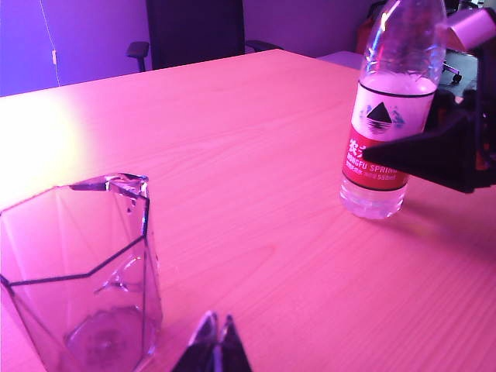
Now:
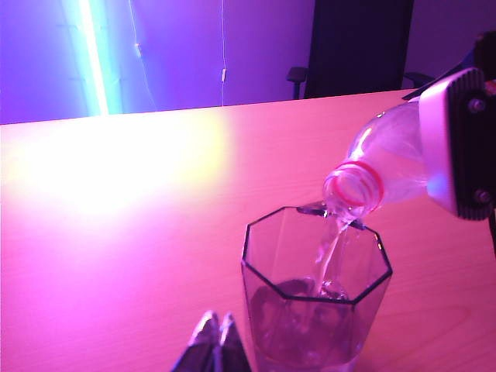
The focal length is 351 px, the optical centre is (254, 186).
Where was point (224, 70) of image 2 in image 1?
[54, 52]
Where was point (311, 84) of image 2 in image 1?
[156, 57]
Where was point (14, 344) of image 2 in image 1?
out of view
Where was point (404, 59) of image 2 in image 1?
[242, 27]
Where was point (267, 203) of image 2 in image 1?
hidden
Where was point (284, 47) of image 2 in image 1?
[119, 19]
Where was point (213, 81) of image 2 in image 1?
[44, 64]
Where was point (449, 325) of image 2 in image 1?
[257, 264]
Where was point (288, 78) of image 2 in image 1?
[128, 54]
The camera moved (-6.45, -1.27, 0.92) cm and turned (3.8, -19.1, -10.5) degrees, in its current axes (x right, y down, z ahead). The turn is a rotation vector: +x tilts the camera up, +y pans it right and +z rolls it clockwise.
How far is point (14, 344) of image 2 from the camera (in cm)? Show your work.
Match in image 1: out of view, so can't triangulate
Estimated depth ≈ 25.4 cm
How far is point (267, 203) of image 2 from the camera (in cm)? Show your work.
Match in image 1: hidden, so can't triangulate
Estimated depth ≈ 42.3 cm
